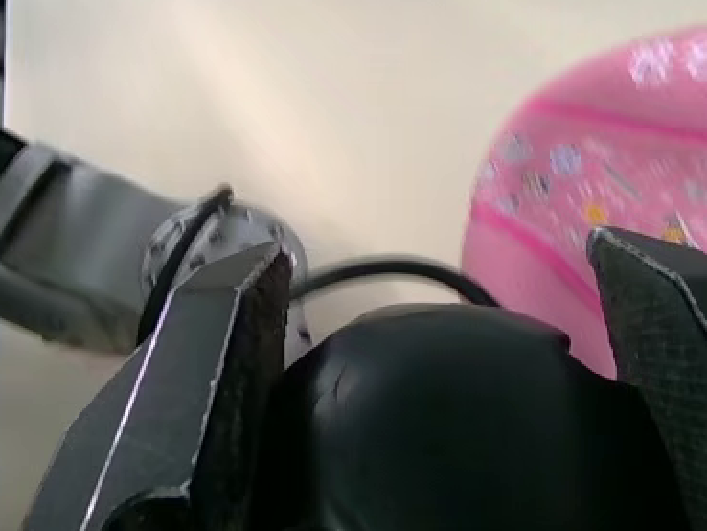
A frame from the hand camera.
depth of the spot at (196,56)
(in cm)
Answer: about 56.1 cm
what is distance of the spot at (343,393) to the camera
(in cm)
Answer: about 7.7 cm
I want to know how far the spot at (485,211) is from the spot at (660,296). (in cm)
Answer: about 19.0 cm
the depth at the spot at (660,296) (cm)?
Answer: about 7.6 cm
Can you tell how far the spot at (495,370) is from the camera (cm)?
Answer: about 7.7 cm
